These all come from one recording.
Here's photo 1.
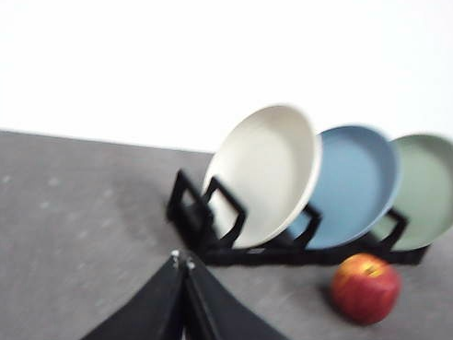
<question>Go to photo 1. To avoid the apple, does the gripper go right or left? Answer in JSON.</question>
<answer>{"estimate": "left"}</answer>
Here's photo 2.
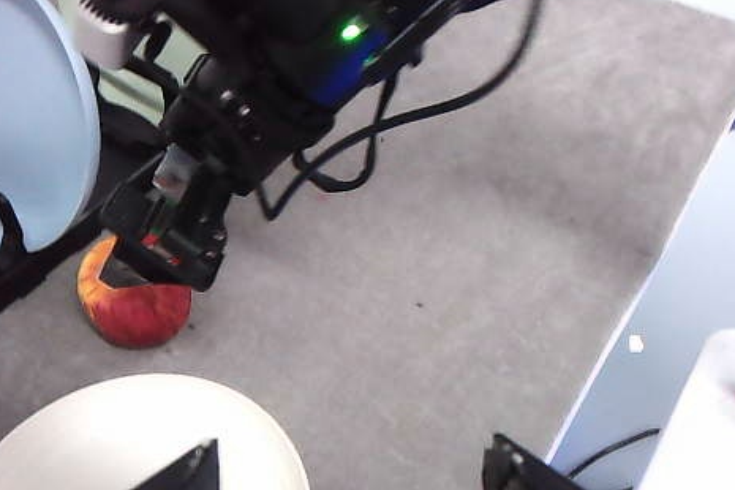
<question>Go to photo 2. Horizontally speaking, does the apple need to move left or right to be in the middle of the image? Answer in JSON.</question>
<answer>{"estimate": "right"}</answer>
